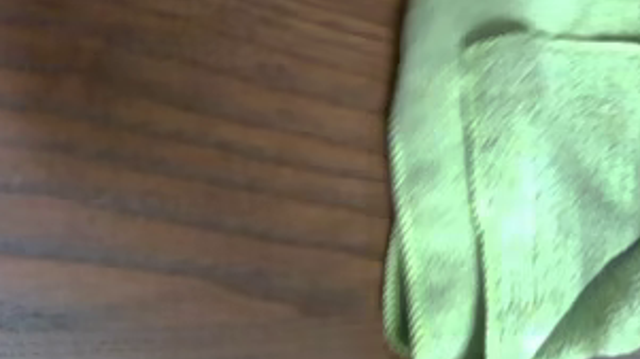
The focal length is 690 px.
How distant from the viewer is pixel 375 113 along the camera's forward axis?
23.3cm

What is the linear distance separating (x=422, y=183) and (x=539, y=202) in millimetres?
48

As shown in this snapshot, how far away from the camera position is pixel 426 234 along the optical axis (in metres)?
0.239

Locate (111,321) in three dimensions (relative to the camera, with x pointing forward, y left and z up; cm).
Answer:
(20.9, 5.8, -4.1)

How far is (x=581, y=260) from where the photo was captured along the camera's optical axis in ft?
0.858

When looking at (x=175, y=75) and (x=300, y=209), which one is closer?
(x=175, y=75)

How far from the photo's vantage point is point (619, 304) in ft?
0.872

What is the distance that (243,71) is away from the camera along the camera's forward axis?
21.4 centimetres

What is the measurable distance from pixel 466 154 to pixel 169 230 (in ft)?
0.333

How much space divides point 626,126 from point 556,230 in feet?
0.180

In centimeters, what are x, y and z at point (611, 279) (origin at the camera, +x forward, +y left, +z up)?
(27.1, -12.0, -4.2)

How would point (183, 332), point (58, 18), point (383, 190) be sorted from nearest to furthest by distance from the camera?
point (58, 18) < point (183, 332) < point (383, 190)

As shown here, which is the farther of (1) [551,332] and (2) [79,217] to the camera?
(1) [551,332]

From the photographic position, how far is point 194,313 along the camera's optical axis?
0.218m

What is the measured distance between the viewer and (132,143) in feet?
0.672

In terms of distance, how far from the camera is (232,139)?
215 millimetres

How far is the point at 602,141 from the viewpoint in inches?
10.24

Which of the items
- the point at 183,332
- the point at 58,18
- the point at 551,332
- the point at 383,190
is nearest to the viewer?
the point at 58,18

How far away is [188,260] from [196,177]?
25 millimetres

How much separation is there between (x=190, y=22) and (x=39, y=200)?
6.3 centimetres

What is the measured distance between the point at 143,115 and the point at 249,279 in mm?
59

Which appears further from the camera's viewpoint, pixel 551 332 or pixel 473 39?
pixel 551 332

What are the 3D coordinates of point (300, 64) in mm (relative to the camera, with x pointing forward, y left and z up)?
(221, 5, 36)
